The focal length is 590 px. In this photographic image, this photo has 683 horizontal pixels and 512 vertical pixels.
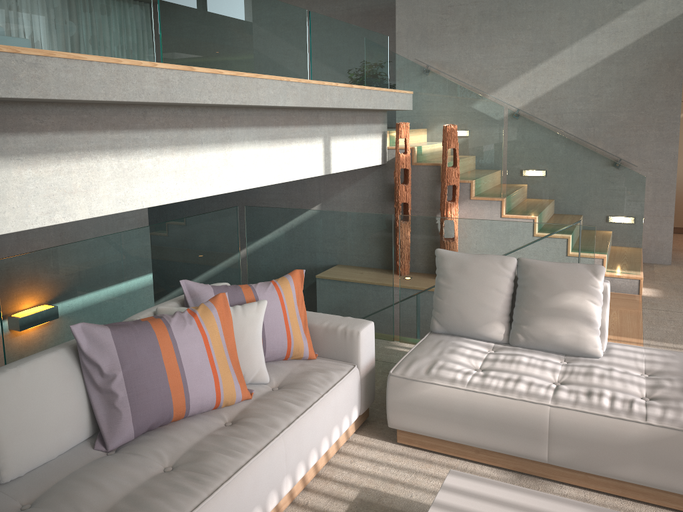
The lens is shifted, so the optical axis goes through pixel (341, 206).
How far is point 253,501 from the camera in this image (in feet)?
7.32

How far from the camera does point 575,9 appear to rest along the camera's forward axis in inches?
265

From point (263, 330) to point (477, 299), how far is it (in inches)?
48.9

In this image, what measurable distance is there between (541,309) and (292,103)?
212 centimetres

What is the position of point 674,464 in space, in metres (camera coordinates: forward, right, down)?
(2.43, 1.37, 1.06)

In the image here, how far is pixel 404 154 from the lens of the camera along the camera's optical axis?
6.23m

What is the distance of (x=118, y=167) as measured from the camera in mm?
3123

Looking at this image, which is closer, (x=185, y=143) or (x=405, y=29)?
(x=185, y=143)

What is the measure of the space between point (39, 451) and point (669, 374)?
2859mm

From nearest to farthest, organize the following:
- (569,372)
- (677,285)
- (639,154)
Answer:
(569,372), (677,285), (639,154)

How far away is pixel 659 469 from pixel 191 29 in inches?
127

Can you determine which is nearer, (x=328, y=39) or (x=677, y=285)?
(x=328, y=39)

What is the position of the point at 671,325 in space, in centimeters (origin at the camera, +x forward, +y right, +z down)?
(474, 265, 95)

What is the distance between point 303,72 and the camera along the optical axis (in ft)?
15.2

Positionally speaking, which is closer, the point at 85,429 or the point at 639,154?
the point at 85,429

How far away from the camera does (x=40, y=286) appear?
3310 millimetres

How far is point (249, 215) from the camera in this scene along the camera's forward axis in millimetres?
4928

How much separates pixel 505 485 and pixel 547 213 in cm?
401

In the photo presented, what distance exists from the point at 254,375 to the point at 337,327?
1.72 feet

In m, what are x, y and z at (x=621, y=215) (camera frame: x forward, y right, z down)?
(5.60, 2.67, 0.09)

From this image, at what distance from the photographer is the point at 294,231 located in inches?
187

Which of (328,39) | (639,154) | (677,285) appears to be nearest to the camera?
(328,39)

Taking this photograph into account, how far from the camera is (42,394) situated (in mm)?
2270
